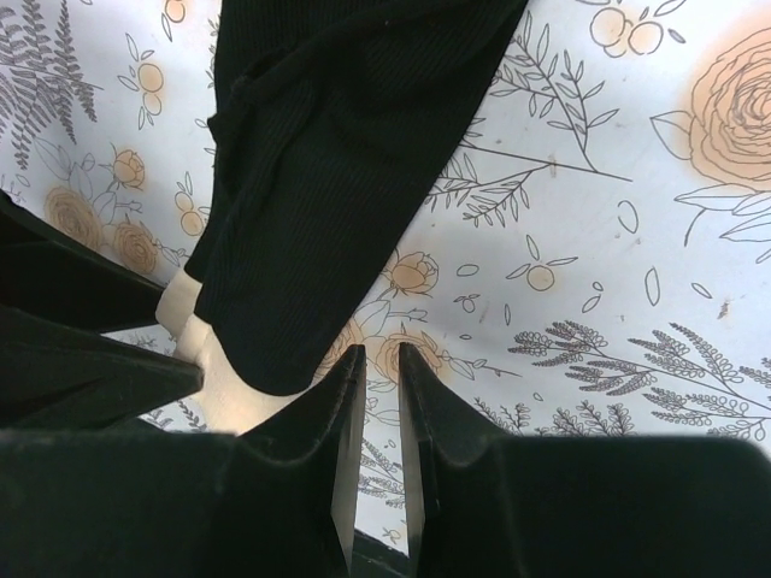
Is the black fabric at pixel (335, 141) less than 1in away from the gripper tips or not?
no
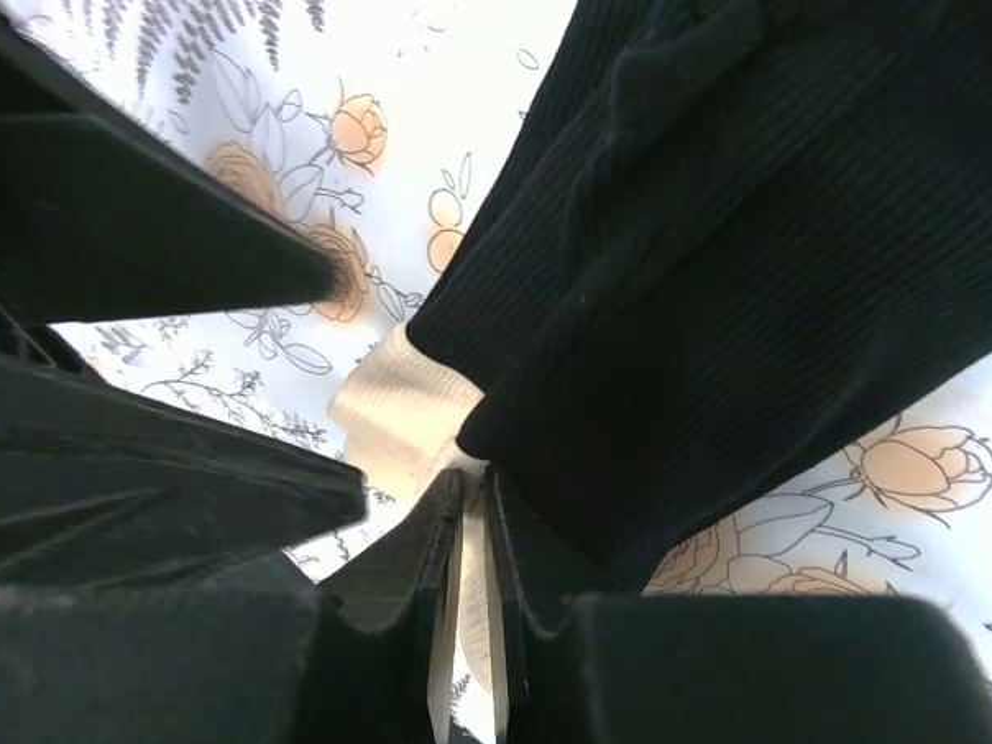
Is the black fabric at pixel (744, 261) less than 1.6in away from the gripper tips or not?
no
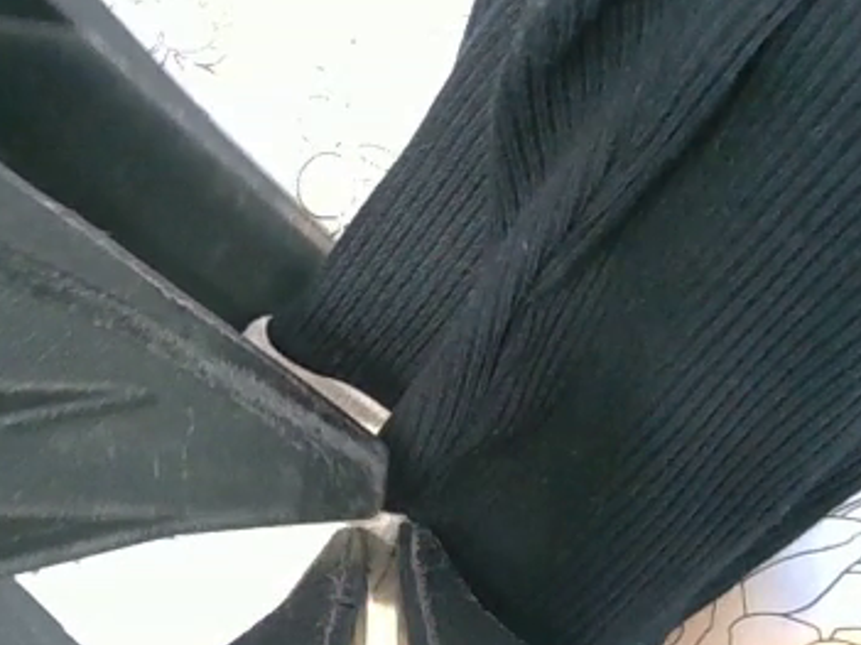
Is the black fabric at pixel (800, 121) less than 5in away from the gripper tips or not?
yes
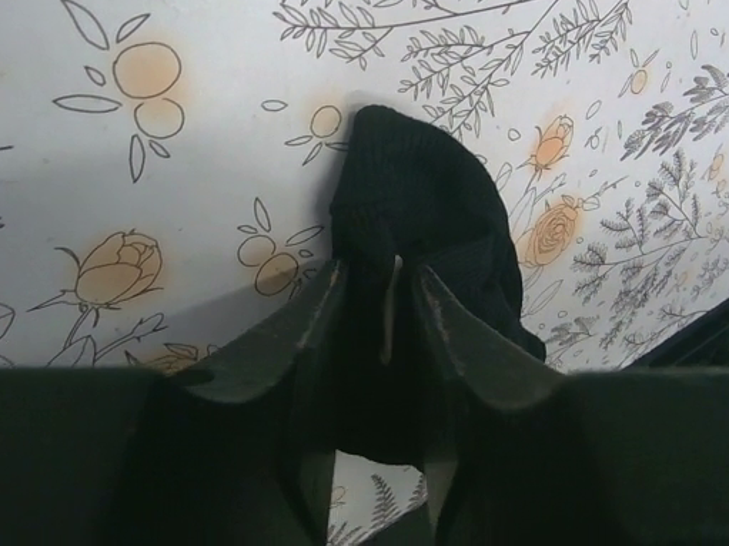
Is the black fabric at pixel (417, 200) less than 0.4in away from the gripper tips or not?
no
